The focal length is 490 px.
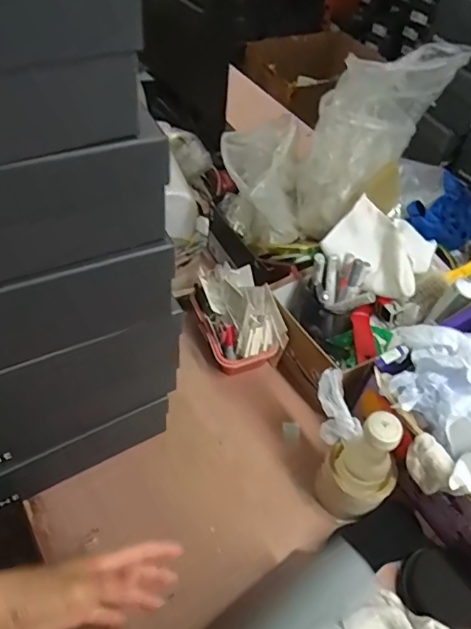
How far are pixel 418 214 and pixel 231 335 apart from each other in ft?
1.340

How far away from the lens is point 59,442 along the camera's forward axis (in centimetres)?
58.5

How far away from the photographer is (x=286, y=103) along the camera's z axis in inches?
75.65

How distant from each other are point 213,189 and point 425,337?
59.9 centimetres

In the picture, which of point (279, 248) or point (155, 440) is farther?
point (279, 248)

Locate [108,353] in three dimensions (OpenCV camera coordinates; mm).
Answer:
(-128, 39, 494)

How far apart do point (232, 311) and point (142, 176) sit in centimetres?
44.4

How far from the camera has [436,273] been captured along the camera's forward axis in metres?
0.809

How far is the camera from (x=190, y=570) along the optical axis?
593 millimetres

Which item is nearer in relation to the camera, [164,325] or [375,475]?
[164,325]

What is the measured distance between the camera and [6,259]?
34.4cm

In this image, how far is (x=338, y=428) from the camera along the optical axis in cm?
62.3

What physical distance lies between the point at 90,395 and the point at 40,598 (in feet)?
0.704

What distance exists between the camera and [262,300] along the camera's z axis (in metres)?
0.742

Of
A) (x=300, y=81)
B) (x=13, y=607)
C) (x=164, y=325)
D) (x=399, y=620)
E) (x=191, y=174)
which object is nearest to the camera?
(x=13, y=607)

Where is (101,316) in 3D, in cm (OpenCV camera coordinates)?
(-11.8, 0.2, 43.5)

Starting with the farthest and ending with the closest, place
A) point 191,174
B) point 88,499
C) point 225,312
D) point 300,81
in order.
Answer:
point 300,81
point 191,174
point 225,312
point 88,499

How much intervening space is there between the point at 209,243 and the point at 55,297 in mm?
602

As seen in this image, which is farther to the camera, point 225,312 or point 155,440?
point 225,312

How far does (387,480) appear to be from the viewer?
607 mm

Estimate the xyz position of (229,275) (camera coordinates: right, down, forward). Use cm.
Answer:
(-0.9, -6.1, 77.6)

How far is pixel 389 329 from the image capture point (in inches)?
31.98

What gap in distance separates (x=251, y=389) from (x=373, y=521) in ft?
0.847
